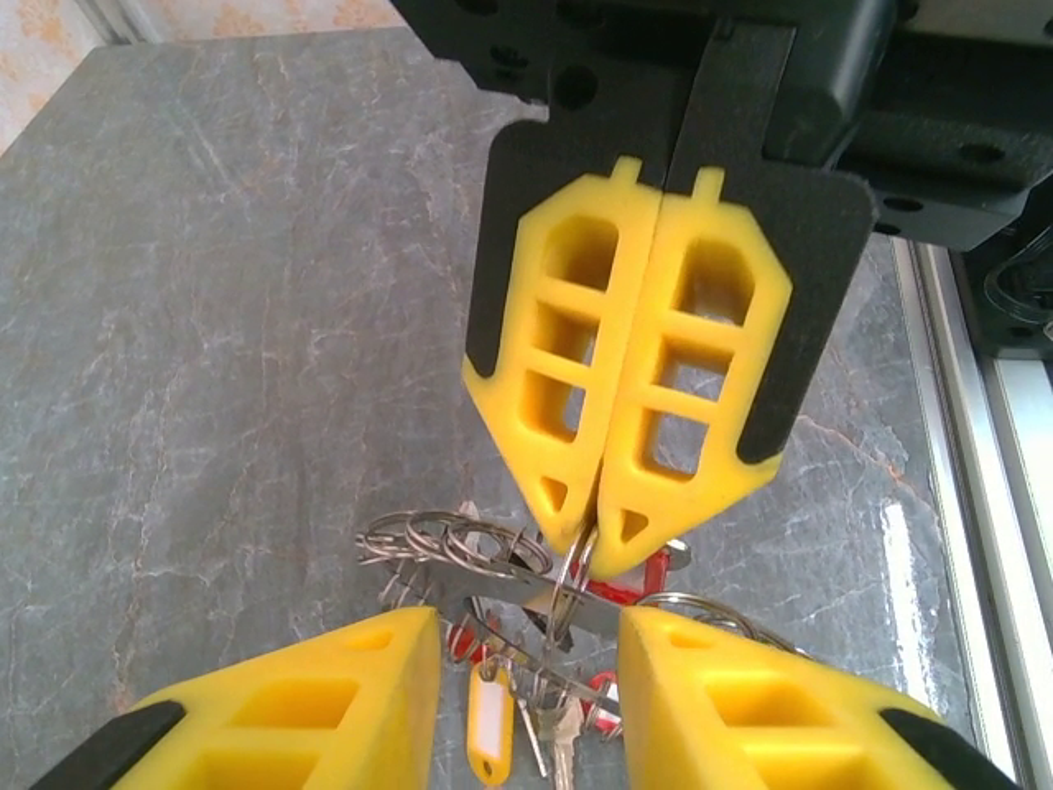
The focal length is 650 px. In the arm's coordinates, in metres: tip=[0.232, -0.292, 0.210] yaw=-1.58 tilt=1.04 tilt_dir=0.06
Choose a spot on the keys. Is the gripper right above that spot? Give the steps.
Keys: pixel (560, 749)
Spot straight below the gripper: (594, 752)
Offset right in the image ≈ -0.014 m
Offset up in the image ≈ 0.001 m
Image right, in the arm's axes = (cos(yaw), sin(yaw)) = (cos(-1.58), sin(-1.58)) = (-0.009, -1.000)
Image up, in the arm's axes = (-sin(yaw), cos(yaw)) = (1.000, -0.009)
Move = offset right × image right + offset up × image up = -0.014 × (-0.009, -1.000) + 0.001 × (1.000, -0.009) = (0.001, 0.014) m
New position = tip + move = (0.232, -0.292) + (0.001, 0.014) = (0.233, -0.278) m
Length of the move = √(0.001² + 0.014²) = 0.014 m
Lined up (within 0.02 m)? 0.014 < 0.02, so yes
